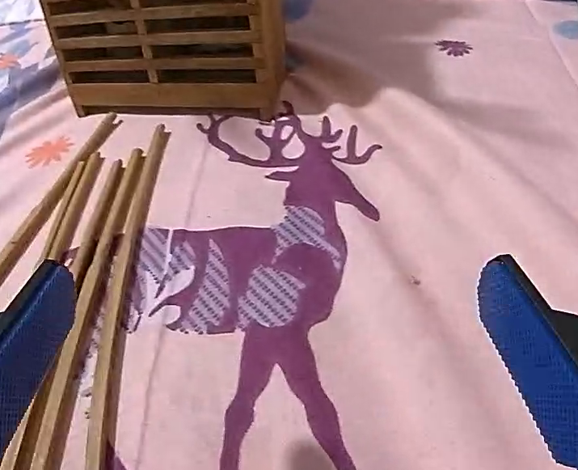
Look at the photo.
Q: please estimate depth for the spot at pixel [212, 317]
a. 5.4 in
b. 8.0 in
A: b. 8.0 in
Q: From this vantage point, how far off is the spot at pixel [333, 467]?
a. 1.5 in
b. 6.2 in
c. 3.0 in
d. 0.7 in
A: b. 6.2 in
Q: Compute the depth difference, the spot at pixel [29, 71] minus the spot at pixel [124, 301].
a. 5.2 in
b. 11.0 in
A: a. 5.2 in
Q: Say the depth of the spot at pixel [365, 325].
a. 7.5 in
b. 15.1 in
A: a. 7.5 in
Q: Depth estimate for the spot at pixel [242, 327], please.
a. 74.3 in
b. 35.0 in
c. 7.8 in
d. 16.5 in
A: c. 7.8 in
